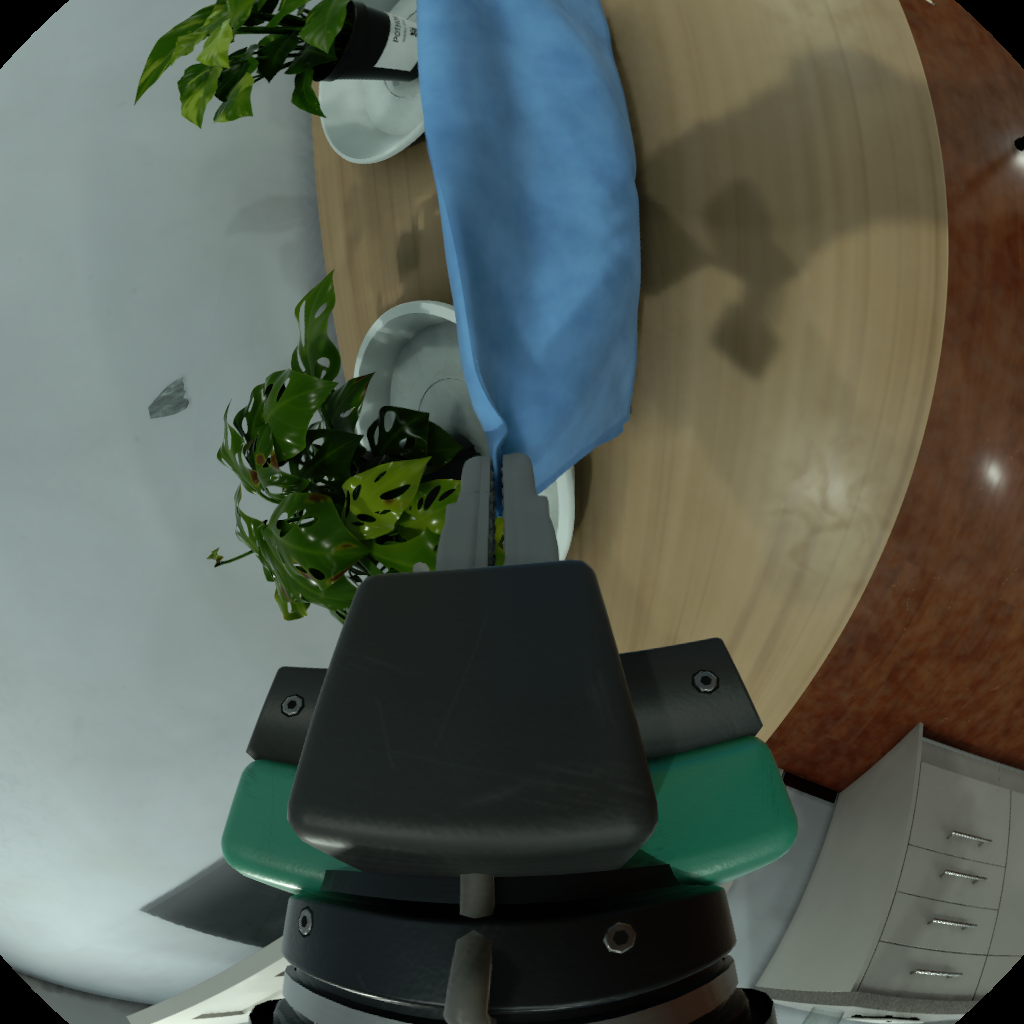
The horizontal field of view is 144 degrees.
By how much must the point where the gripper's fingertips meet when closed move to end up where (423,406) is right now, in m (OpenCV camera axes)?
(-0.087, -0.094, 0.243)

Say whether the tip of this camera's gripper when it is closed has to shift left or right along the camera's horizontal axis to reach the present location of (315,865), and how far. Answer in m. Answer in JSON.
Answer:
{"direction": "left", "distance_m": 0.019}

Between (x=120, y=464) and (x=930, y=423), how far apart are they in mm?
1387

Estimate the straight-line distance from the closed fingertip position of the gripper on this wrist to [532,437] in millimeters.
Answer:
22

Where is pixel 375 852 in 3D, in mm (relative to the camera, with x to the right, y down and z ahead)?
(-11, 27, 23)

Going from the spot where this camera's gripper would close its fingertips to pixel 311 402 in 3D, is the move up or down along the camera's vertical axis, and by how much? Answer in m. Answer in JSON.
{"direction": "up", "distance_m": 0.044}

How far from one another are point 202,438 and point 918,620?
5.082 ft

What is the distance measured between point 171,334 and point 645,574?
57.5cm

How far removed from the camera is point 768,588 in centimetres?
24.5

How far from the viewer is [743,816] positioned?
0.04 m

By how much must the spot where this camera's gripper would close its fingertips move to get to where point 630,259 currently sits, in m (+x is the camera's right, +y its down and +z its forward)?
(0.066, -0.113, 0.007)

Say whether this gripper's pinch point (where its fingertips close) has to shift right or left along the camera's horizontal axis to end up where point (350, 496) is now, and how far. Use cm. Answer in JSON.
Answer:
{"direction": "left", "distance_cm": 8.9}

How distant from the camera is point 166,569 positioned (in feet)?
1.32

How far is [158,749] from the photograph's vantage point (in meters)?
0.40

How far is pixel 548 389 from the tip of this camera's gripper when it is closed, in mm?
43

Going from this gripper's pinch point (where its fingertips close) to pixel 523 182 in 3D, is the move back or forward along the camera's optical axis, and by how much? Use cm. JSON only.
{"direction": "back", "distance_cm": 3.6}

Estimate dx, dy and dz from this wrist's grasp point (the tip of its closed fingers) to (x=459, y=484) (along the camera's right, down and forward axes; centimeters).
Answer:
(-2.5, 0.0, 6.7)

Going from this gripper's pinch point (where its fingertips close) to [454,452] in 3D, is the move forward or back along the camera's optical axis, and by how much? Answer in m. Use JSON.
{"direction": "forward", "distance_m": 0.141}

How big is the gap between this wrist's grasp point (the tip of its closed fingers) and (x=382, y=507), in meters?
0.09

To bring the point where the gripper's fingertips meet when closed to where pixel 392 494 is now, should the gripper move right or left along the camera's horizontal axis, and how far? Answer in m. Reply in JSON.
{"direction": "left", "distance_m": 0.078}
